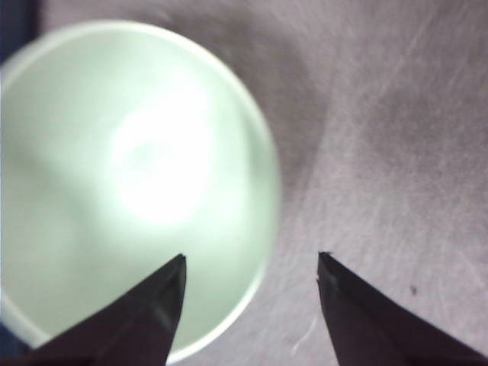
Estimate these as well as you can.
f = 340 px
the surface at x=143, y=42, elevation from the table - 45 millimeters.
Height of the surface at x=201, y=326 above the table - 49 millimeters.
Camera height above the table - 181 millimeters.
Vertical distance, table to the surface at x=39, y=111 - 35 millimeters.
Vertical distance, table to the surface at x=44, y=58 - 49 millimeters.
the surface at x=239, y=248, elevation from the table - 18 millimeters.
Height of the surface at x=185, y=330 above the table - 48 millimeters.
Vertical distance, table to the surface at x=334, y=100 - 0 millimeters.
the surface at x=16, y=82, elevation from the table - 49 millimeters.
